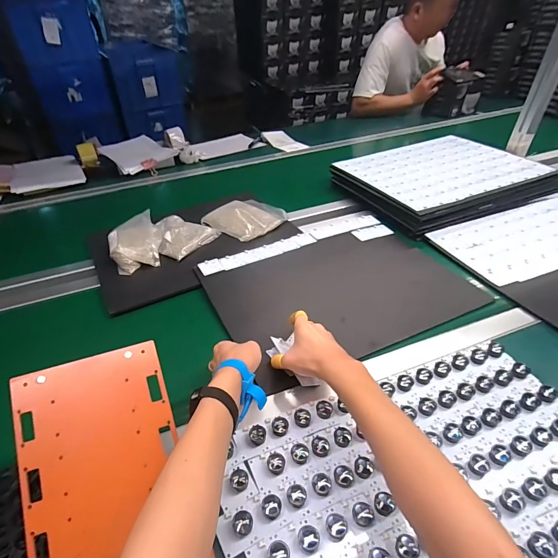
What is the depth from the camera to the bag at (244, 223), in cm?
91.1
